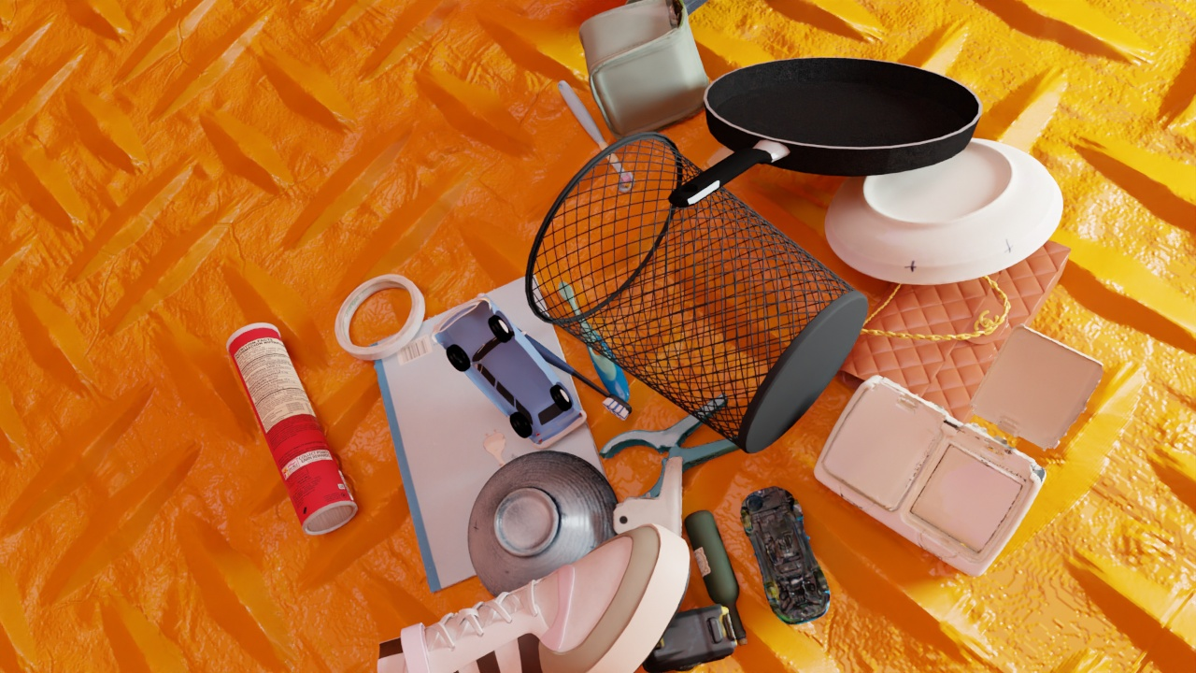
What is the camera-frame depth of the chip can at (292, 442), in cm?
81.2
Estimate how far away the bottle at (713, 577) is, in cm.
67.4
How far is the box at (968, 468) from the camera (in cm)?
61.9
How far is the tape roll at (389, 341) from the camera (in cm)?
84.4
